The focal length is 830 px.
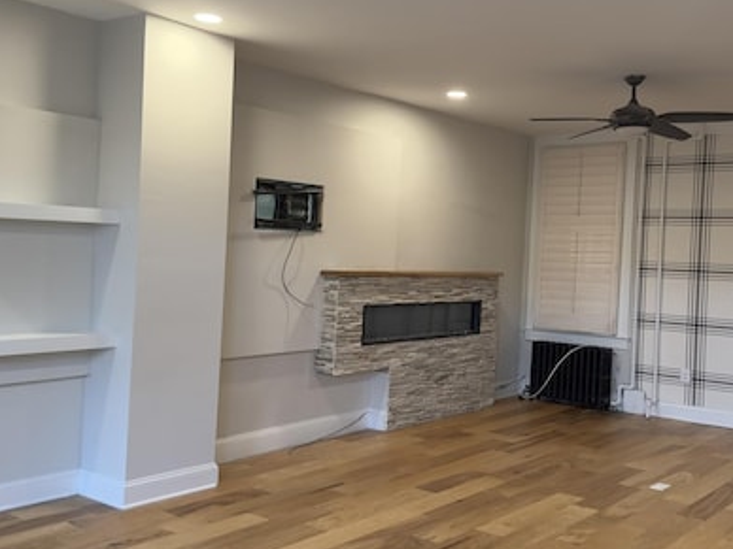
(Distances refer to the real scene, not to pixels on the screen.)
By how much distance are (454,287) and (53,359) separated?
3.35 meters

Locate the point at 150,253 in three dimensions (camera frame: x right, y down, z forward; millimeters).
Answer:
(-1101, -107, 4277)

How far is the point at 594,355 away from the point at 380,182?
8.63ft

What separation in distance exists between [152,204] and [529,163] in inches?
178

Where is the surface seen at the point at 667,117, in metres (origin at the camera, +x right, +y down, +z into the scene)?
(1.85, -0.96, 4.97)

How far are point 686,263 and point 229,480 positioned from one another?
4.30 m

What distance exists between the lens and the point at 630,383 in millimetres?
7231

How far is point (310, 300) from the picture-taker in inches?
221

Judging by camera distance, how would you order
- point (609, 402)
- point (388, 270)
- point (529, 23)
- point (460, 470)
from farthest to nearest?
point (609, 402), point (388, 270), point (460, 470), point (529, 23)

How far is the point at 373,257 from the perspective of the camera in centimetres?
612

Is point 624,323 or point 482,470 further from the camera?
point 624,323

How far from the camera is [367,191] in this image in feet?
19.9

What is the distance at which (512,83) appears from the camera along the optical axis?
5.46 meters

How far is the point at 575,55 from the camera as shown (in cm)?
462

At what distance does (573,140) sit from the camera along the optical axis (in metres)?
7.54

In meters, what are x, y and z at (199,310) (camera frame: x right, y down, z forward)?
(-0.90, 0.19, 4.54)

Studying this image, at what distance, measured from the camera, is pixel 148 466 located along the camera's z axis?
14.3 feet

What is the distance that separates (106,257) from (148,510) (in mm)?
1304

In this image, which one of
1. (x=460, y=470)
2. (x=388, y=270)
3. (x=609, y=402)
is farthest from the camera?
(x=609, y=402)

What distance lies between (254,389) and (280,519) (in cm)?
133

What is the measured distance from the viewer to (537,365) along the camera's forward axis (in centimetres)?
766
